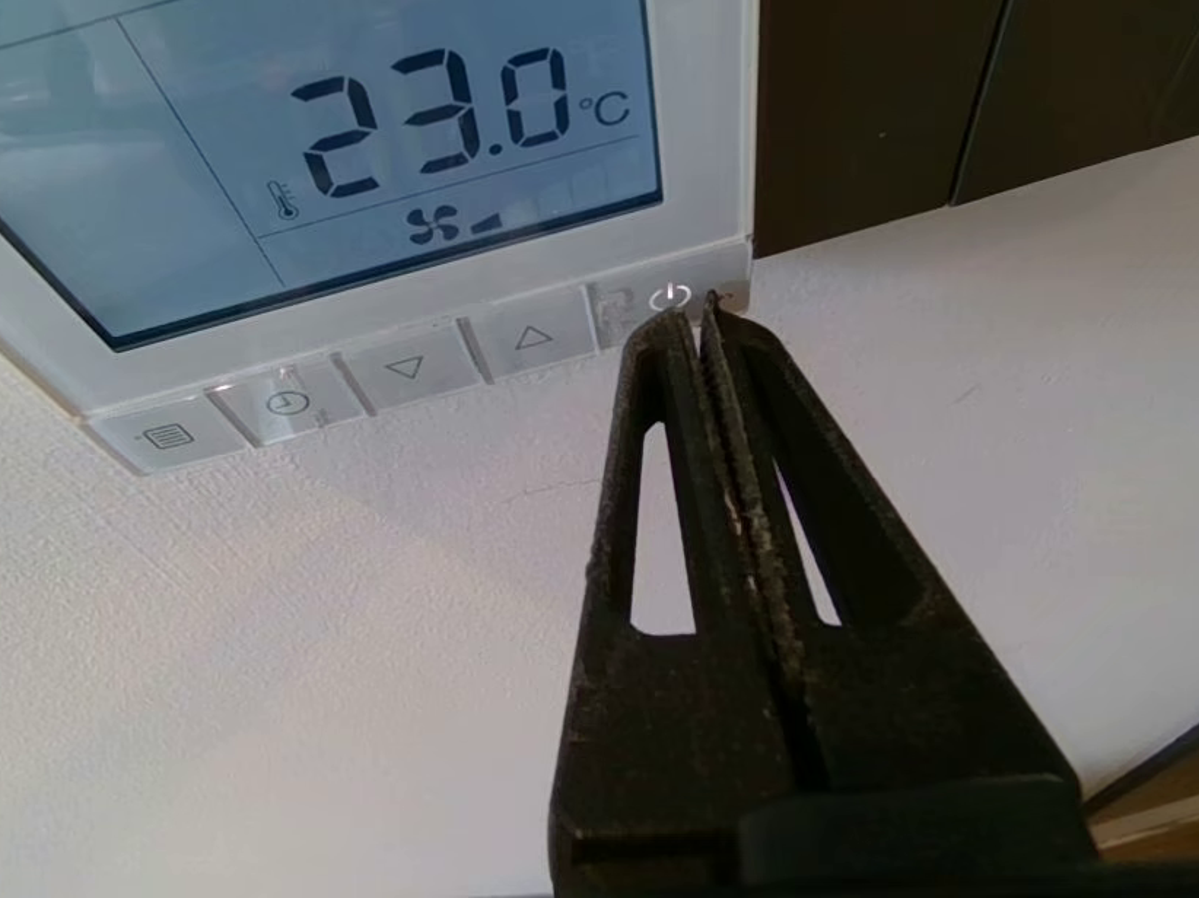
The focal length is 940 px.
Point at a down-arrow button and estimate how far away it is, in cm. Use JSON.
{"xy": [404, 369], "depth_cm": 11.5}
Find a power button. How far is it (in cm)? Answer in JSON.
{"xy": [671, 299], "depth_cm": 11.4}
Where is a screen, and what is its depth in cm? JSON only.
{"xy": [241, 96], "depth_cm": 8.0}
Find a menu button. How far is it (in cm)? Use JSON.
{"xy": [167, 436], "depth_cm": 11.5}
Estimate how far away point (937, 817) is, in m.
0.062
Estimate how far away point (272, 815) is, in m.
0.317
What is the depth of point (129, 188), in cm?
8.4
